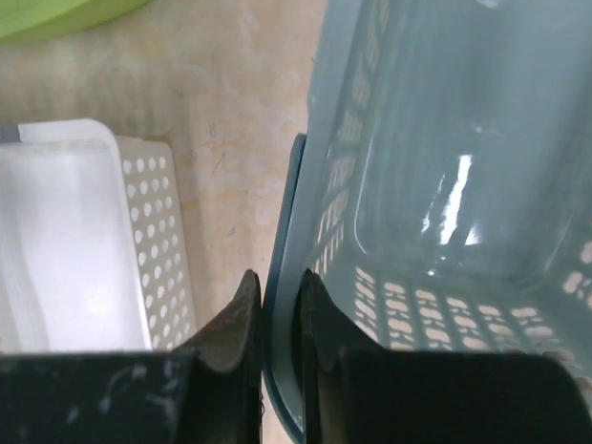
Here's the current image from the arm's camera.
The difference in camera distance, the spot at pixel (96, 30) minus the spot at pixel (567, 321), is 2.1 inches.
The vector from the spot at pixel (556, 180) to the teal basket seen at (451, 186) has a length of 2.7 inches.
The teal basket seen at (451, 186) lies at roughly 10.2 inches from the camera.
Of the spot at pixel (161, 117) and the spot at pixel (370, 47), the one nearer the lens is the spot at pixel (370, 47).
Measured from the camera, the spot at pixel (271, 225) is 11.7 inches away.
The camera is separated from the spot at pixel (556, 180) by 9.8 inches.
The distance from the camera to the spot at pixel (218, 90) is 11.1 inches.
